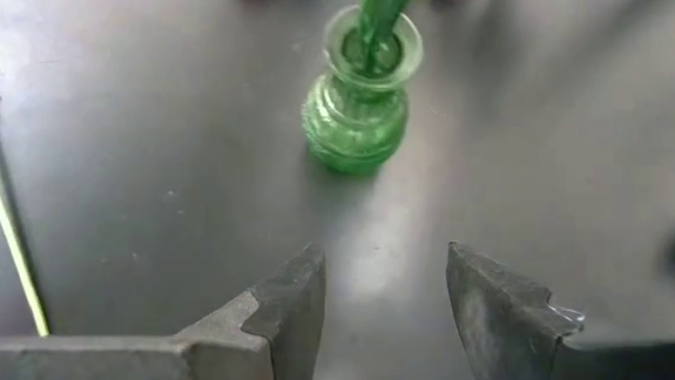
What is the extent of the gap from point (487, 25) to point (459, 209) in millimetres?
182

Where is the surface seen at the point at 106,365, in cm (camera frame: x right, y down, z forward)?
(-2.2, 1.6, 3.6)

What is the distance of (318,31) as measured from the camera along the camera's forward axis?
33.6 centimetres

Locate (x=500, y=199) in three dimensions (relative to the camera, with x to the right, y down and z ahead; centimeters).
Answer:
(13.6, 0.8, 31.0)

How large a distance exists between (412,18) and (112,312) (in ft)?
1.121

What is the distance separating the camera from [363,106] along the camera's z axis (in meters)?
0.216

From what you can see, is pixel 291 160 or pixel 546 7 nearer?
pixel 291 160

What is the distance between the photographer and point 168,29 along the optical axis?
32.6 cm

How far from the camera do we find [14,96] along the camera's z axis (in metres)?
0.303

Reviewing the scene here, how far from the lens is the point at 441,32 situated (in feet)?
1.132

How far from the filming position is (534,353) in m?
0.062

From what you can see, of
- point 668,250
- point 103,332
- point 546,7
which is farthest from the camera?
point 546,7

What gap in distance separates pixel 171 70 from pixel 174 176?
0.298 ft

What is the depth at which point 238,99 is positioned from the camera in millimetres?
315

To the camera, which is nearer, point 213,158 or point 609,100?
point 213,158

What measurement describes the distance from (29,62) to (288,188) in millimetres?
230

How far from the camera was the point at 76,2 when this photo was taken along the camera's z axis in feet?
1.072
